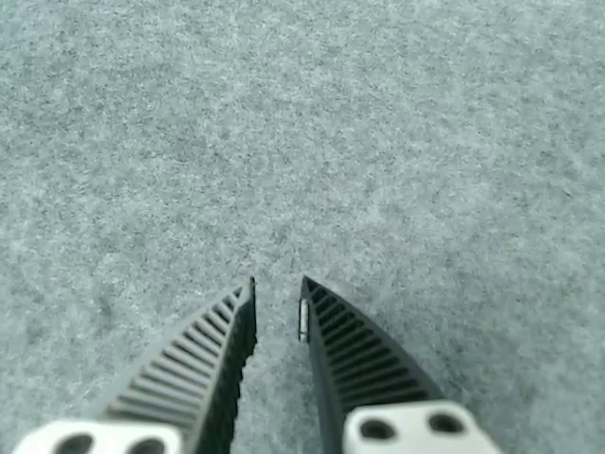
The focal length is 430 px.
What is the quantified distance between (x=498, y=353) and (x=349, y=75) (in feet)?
0.48

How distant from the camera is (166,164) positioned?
0.638ft

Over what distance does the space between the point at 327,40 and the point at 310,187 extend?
0.09 m

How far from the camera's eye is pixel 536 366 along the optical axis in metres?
0.17

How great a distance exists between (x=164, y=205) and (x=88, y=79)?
8.1cm

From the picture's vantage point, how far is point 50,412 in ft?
0.51

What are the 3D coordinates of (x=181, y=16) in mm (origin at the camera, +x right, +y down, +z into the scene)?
(-63, -112, 227)

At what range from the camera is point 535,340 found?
169 mm

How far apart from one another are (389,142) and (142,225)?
0.390 ft

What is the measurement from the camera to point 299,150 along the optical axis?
19.9cm

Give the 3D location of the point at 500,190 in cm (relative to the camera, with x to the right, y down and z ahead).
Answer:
(9.1, -1.7, 19.5)

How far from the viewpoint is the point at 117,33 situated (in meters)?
0.22

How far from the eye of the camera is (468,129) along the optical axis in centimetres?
20.8

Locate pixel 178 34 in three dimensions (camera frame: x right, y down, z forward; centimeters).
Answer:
(-6.4, -10.1, 22.4)

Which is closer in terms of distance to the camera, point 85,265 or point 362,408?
point 362,408

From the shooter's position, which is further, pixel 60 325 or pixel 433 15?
pixel 433 15

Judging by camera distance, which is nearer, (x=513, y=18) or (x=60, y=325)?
(x=60, y=325)

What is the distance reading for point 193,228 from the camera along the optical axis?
182mm

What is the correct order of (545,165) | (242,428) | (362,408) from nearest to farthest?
(362,408) → (242,428) → (545,165)

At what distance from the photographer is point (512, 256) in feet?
0.60

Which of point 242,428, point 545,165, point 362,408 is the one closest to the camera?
point 362,408

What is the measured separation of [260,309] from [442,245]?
8.2 cm
